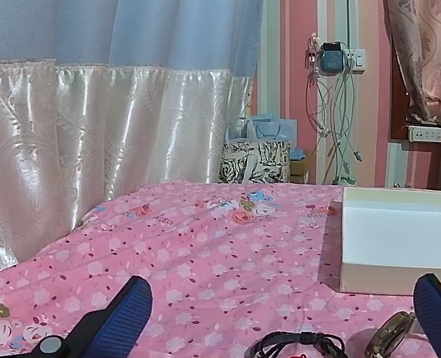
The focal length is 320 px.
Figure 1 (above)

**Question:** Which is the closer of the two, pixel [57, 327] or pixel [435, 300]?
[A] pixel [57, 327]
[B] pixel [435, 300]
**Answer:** [B] pixel [435, 300]

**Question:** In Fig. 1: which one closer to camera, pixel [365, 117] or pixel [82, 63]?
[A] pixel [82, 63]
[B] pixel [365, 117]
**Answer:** [A] pixel [82, 63]

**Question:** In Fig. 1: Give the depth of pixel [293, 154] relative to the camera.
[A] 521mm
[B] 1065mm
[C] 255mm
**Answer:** [B] 1065mm

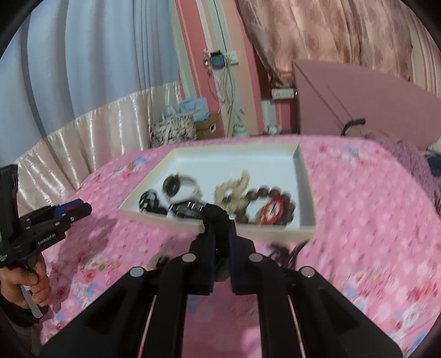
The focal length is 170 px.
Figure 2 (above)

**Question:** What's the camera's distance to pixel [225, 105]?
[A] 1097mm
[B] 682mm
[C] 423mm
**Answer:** [A] 1097mm

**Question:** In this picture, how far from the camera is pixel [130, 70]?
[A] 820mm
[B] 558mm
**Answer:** [B] 558mm

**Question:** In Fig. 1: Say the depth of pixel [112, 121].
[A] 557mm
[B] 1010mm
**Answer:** [A] 557mm

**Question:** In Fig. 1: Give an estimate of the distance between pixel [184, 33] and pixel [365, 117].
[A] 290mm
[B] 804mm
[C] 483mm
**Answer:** [B] 804mm

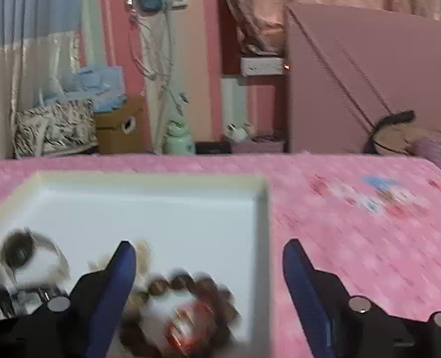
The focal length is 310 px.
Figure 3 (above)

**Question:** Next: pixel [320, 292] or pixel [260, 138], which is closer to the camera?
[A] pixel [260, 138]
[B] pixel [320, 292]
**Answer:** [B] pixel [320, 292]

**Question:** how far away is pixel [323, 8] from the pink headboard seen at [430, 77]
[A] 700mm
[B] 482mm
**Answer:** [B] 482mm

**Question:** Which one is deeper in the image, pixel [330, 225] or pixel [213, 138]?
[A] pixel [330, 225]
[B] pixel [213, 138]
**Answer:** [B] pixel [213, 138]

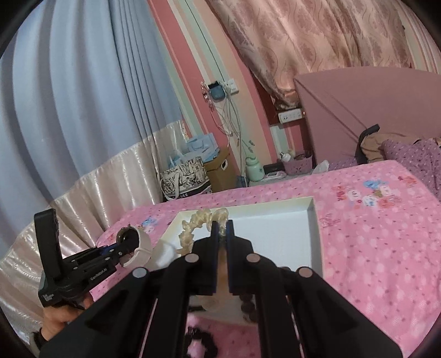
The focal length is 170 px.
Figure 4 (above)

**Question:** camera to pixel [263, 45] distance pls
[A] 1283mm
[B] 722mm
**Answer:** [B] 722mm

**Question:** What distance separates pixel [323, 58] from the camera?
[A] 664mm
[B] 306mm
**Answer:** [A] 664mm

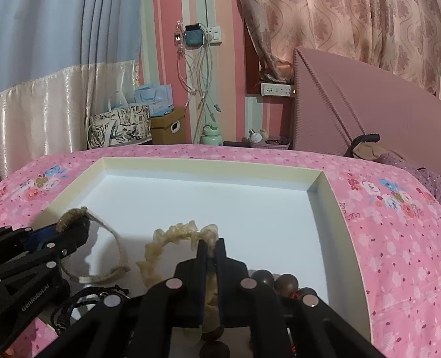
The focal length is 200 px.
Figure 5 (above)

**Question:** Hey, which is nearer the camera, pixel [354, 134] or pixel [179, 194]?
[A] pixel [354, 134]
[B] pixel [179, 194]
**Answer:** [B] pixel [179, 194]

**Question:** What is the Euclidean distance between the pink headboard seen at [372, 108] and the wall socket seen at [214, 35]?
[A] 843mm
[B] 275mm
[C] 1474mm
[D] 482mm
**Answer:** [A] 843mm

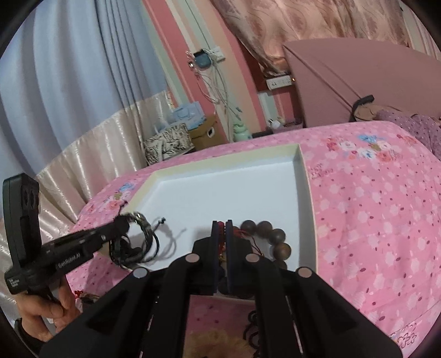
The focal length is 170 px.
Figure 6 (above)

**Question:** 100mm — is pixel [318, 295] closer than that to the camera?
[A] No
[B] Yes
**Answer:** [B] Yes

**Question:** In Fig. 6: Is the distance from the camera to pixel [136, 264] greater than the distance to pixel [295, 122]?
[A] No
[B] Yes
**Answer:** [A] No

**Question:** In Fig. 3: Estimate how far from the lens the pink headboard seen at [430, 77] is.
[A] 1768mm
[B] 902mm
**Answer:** [B] 902mm

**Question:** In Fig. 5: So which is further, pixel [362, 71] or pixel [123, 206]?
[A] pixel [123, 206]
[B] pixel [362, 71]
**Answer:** [B] pixel [362, 71]

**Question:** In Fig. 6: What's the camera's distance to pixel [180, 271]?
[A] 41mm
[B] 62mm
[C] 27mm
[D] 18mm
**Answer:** [B] 62mm

